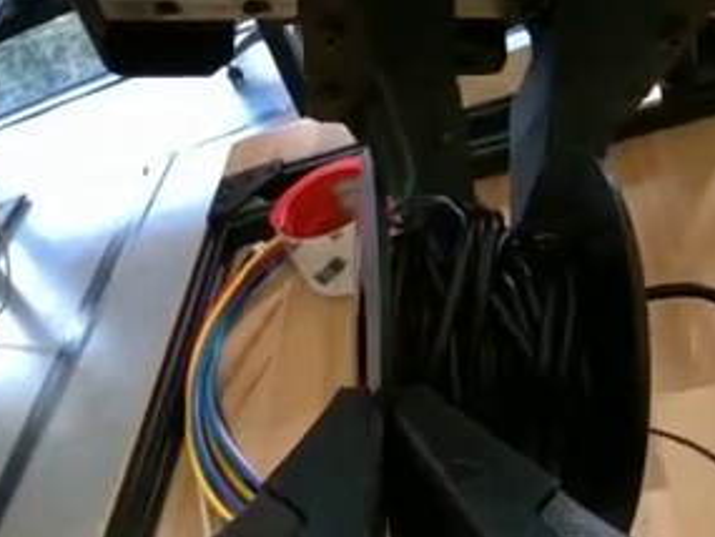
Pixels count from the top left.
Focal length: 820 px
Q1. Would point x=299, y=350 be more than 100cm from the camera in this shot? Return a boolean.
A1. False

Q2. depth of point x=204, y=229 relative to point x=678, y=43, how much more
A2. The range offset of point x=204, y=229 beyond point x=678, y=43 is 48.8cm.

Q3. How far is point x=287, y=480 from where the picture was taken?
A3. The estimated depth of point x=287, y=480 from the camera is 7.5cm.

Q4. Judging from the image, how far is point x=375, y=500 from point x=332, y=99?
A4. The distance from point x=375, y=500 to point x=332, y=99 is 13.1cm.

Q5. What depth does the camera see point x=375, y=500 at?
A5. From where the picture was taken, point x=375, y=500 is about 7.3cm away.

